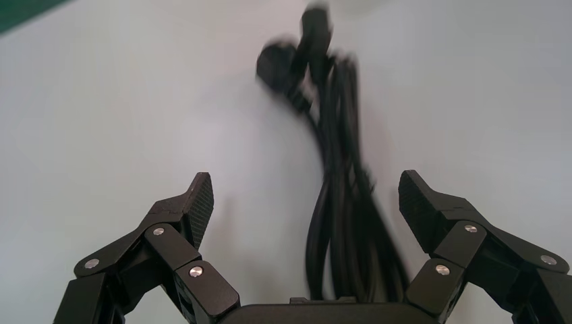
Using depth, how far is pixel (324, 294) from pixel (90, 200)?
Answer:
The 3D distance between pixel (324, 294) and pixel (90, 200) comes to 7.6 inches.
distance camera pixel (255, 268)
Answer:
Looking through the camera, pixel (255, 268) is about 7.3 inches away.
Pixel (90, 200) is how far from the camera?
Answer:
Relative to the camera, pixel (90, 200) sits at a depth of 9.0 inches.
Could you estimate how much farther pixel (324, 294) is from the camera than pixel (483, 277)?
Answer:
Relative to the camera, pixel (324, 294) is deeper than pixel (483, 277) by 2.8 inches.
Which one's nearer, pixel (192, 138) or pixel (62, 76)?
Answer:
Measured from the camera, the closer of pixel (192, 138) and pixel (62, 76) is pixel (192, 138).
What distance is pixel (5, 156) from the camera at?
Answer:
Looking through the camera, pixel (5, 156) is about 10.6 inches away.
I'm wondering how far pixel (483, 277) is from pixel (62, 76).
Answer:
In the real scene, pixel (62, 76) and pixel (483, 277) are separated by 15.6 inches, point to point.
